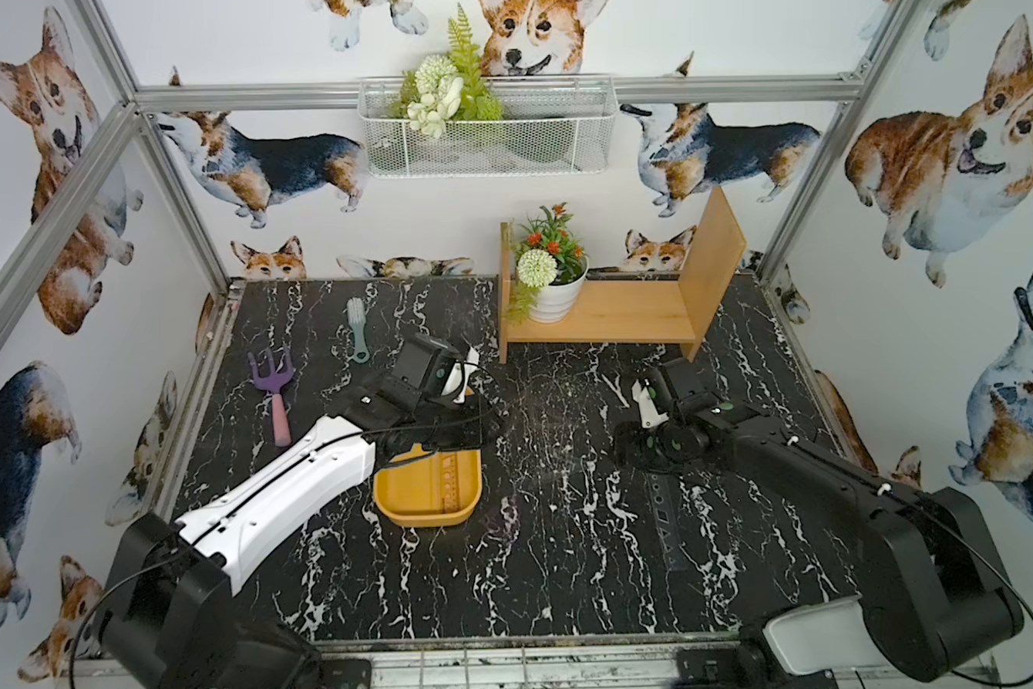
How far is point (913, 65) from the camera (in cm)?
87.5
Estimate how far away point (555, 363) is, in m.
1.101
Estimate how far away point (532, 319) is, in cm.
105.6
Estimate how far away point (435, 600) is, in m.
0.827
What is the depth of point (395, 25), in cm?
88.3
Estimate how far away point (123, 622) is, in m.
0.434
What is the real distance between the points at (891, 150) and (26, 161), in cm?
126.5
